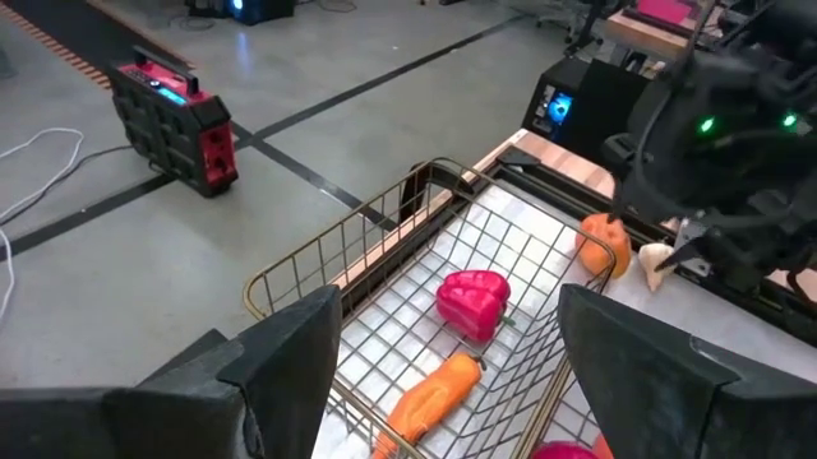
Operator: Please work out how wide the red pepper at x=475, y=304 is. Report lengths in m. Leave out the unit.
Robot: 0.072
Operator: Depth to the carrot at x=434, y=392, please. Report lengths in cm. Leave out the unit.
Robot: 35.9
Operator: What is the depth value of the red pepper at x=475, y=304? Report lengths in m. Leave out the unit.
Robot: 0.421
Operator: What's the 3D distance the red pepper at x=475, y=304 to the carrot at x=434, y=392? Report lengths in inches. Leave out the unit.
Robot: 4.0
